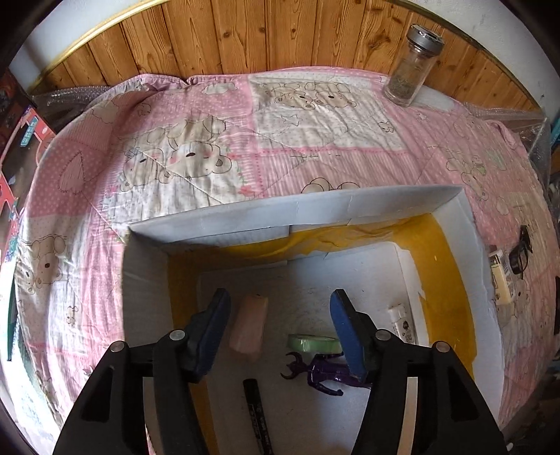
Relative to the camera, is the spot at (269, 207) nearer than the spot at (287, 345)?
=> Yes.
Quick sanity check: the spot at (405, 230) more than 10 centimetres out from the camera?
=> Yes.
Estimate how far the spot at (269, 207) lies from the spot at (287, 345) in the physical scene. Reply in plain English.
=> Somewhere around 13.7 centimetres.
Give me the difference in range between the spot at (442, 260) and the spot at (351, 209), the first being farther. Reply in plain English.
=> About 3.2 centimetres further away.
Find the depth of the spot at (199, 300). Reply in plain English.
=> Close to 19.0 centimetres.
What depth would a depth sensor at the camera report for the spot at (446, 295)? Reply in plain English.
=> I'd say 14.5 centimetres.
In the actual world, the spot at (199, 300) is how far from the spot at (351, 209)? Reply in plain English.
=> Looks like 15.8 centimetres.
